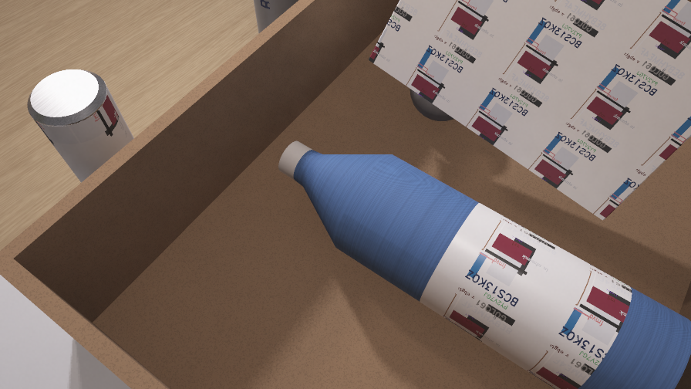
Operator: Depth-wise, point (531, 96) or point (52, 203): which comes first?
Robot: point (531, 96)
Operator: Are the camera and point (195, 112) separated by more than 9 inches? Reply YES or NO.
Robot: YES
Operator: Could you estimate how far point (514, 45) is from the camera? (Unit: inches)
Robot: 14.7 inches
